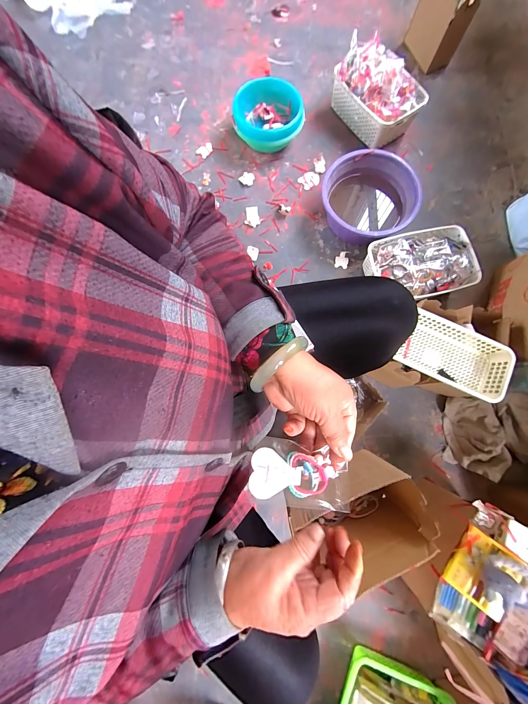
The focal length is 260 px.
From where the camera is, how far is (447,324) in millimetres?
565

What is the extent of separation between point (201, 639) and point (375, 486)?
27.0cm

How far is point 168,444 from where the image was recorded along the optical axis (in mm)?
183

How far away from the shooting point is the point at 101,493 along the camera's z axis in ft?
0.50

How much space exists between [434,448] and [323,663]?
0.62 metres

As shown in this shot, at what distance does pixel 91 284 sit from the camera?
147 millimetres

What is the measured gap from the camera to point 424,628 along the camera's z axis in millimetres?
651

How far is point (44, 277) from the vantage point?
129 mm

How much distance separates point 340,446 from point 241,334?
0.474 feet

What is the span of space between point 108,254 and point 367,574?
50.2 centimetres

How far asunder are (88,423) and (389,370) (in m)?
0.64

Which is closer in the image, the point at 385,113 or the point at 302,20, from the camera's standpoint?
the point at 385,113

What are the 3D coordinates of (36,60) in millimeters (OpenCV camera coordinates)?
(-103, -131, 115)

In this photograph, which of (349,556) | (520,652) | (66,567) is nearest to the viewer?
(66,567)

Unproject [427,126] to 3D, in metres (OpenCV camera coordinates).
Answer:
(0.594, -0.818, 0.926)

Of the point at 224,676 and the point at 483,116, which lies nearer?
the point at 224,676

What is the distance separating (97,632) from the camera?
168 mm

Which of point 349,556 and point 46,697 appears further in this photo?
point 349,556

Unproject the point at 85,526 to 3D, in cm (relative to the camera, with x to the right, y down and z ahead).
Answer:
(-10.1, 9.9, 14.5)

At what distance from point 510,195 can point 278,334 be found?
1.16 meters

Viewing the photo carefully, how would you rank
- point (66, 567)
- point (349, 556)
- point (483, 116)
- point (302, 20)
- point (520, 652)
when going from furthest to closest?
point (302, 20) → point (483, 116) → point (520, 652) → point (349, 556) → point (66, 567)

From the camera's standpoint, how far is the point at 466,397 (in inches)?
27.84

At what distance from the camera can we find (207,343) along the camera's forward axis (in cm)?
21.1
